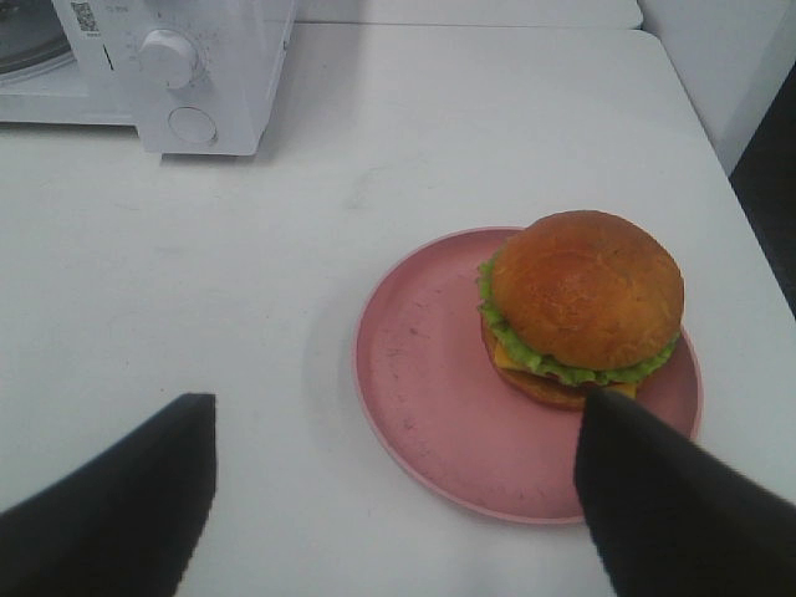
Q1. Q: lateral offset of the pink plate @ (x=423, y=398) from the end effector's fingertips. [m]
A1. right 0.021 m

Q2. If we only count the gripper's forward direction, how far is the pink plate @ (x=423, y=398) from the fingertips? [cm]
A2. roughly 23.0 cm

